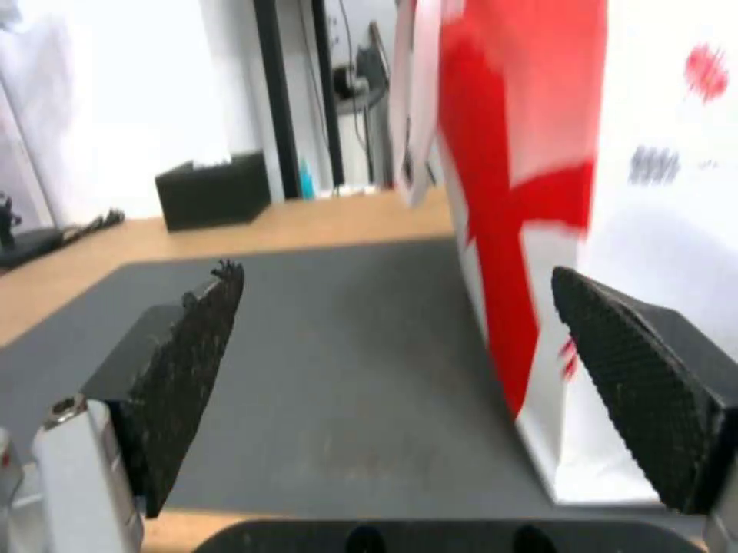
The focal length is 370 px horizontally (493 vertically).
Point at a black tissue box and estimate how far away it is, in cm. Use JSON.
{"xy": [229, 193], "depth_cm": 76.8}
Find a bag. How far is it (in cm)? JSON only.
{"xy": [583, 114], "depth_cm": 18.6}
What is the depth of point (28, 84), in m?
0.887
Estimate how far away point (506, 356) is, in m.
0.264
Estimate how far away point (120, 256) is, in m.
0.743
